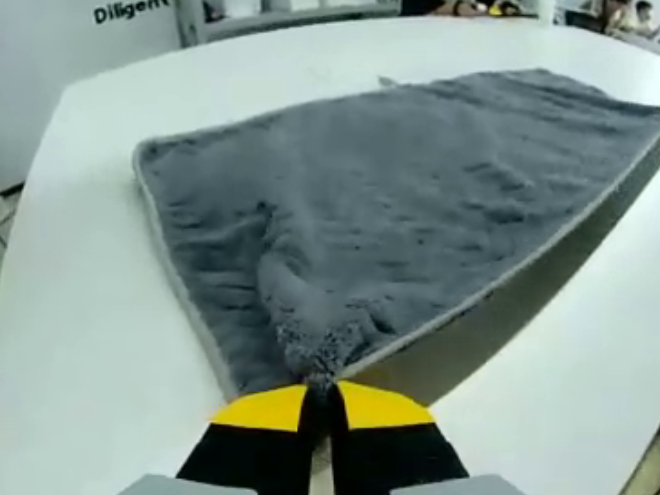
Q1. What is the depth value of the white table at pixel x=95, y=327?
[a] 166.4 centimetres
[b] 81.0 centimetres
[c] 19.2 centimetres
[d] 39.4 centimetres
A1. [c] 19.2 centimetres

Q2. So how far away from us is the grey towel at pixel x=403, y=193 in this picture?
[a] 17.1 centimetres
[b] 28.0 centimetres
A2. [b] 28.0 centimetres

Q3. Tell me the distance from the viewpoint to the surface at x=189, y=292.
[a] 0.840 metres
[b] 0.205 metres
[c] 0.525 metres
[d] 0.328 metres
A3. [b] 0.205 metres

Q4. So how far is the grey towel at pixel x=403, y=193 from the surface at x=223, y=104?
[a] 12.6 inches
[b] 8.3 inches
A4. [a] 12.6 inches

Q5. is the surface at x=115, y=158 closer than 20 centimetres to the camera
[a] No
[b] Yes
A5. [a] No

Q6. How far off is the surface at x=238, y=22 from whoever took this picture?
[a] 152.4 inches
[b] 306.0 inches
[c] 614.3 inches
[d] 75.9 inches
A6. [d] 75.9 inches

